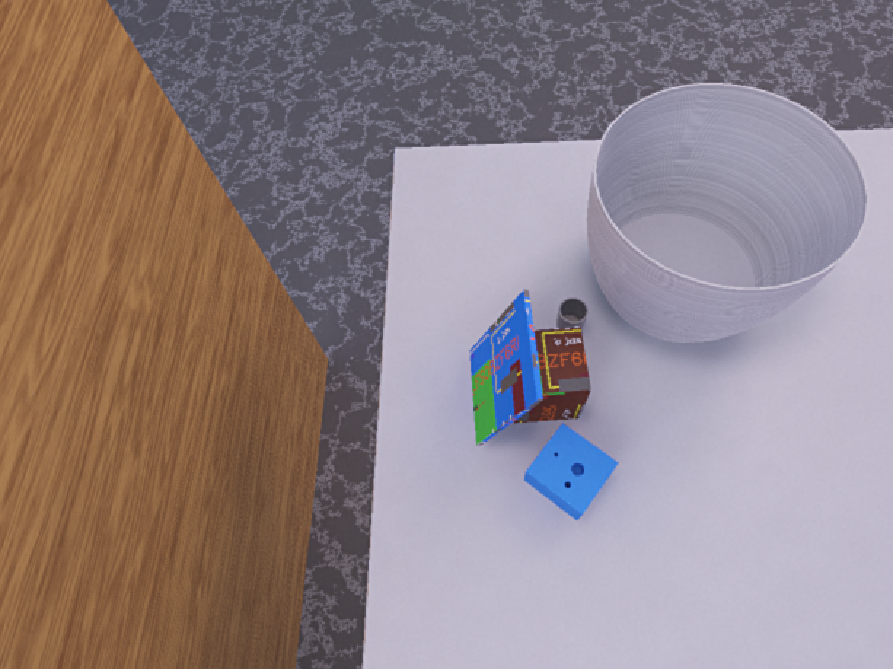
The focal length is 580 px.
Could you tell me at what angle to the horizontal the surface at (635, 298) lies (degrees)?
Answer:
Approx. 83°.
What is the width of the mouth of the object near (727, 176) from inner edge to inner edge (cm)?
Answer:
Approx. 25 centimetres.
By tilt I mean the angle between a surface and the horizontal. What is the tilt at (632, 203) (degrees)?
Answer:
Approx. 69°.
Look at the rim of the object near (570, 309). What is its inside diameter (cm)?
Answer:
Approx. 3 centimetres.
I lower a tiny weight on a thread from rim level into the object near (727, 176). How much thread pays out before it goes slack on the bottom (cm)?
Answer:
Approx. 17 centimetres.
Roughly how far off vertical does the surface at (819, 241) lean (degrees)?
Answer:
Approx. 8°.
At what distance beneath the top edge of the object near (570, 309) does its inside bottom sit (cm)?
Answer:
Approx. 4 centimetres.
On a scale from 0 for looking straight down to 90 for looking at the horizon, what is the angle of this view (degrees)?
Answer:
Approx. 27°.
